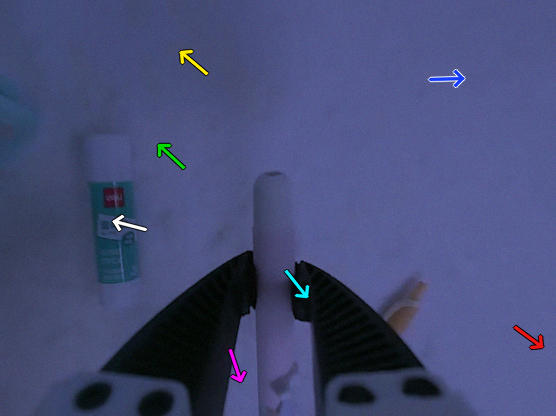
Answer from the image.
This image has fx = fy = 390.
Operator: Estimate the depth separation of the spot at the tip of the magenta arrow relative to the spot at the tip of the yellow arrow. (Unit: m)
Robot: around 0.032m
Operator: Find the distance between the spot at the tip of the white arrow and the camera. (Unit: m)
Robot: around 0.190m
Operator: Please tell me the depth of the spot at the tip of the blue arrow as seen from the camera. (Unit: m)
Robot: around 0.219m
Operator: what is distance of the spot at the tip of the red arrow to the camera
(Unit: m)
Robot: around 0.259m
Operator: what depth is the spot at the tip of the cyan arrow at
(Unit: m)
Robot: around 0.121m
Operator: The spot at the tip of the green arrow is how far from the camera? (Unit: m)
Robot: around 0.200m
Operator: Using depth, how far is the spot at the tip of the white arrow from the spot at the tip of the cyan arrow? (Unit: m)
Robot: around 0.113m
